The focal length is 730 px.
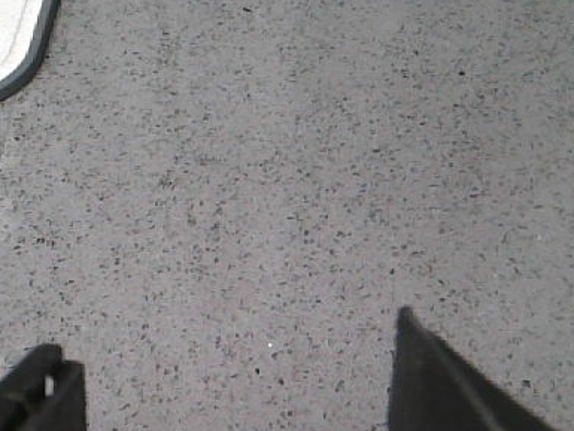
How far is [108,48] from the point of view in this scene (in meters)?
0.403

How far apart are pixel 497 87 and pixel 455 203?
8.2cm

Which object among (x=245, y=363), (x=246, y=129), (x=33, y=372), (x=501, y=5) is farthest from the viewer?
(x=501, y=5)

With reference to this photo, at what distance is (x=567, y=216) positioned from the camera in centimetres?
34.5

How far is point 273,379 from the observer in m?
0.294

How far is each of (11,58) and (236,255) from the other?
0.173m

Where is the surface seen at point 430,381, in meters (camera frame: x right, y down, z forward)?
(0.018, 0.021, 0.098)

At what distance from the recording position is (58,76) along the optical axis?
0.389 metres

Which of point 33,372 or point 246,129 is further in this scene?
point 246,129

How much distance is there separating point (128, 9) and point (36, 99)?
8.4cm

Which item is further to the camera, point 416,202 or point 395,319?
point 416,202

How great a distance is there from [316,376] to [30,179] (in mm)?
166

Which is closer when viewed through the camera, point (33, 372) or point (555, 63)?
point (33, 372)

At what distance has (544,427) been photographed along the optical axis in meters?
0.088

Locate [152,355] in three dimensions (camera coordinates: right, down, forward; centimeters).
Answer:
(-5.5, 5.7, 29.7)

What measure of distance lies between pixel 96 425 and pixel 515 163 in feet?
0.739

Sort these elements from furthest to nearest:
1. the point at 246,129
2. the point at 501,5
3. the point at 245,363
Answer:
the point at 501,5 > the point at 246,129 > the point at 245,363

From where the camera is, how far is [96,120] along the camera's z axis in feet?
1.216

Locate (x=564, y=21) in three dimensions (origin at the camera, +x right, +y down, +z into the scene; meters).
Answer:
(0.153, -0.108, 0.422)

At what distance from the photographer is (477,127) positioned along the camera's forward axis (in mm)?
375

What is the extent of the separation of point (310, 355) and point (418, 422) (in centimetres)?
19.9

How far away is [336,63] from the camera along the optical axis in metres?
0.400

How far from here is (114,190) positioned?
0.345 meters
